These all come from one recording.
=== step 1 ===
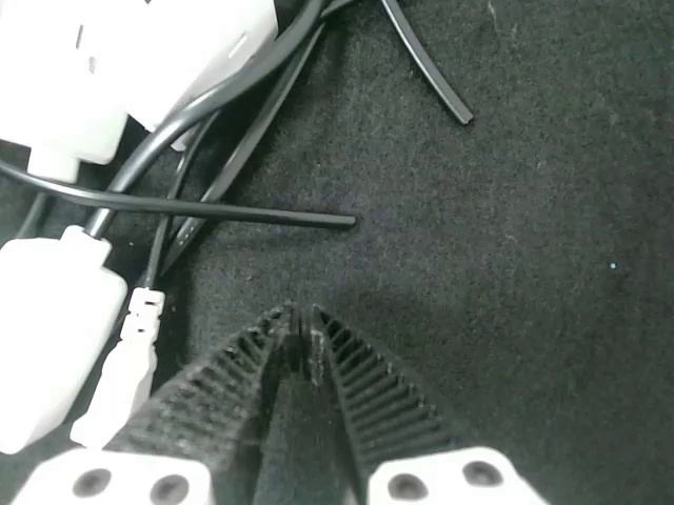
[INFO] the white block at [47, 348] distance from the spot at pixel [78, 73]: 7.5 centimetres
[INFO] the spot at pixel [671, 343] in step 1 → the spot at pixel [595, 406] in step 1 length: 3.1 centimetres
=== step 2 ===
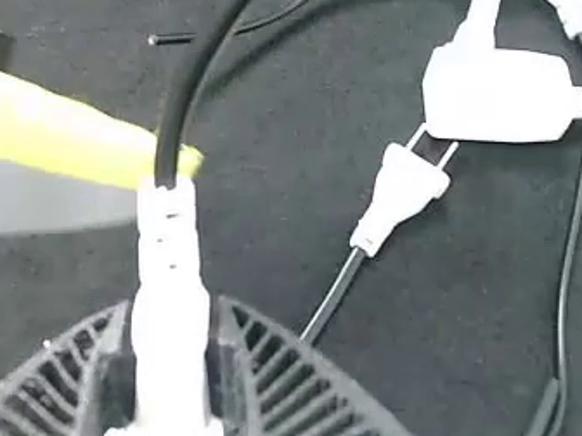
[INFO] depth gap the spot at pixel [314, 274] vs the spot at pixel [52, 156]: 12.9 centimetres
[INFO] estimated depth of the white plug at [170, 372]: 12.0 centimetres
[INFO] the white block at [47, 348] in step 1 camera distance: 13.0 centimetres
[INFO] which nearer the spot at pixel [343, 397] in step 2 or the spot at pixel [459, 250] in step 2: The spot at pixel [343, 397] in step 2
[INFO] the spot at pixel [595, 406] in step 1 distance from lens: 15.3 centimetres
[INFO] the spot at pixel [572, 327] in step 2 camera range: 26.5 centimetres
